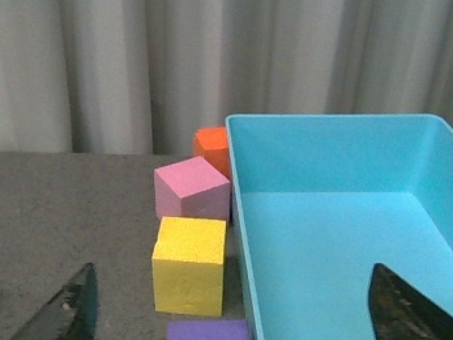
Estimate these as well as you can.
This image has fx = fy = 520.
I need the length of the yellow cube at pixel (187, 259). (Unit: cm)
roughly 8.3 centimetres
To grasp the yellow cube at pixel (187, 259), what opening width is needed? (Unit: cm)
roughly 5.8 centimetres
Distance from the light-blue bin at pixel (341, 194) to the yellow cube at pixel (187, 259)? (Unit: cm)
roughly 27.4 centimetres
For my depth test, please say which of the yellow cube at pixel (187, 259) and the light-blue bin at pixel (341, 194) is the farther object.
the light-blue bin
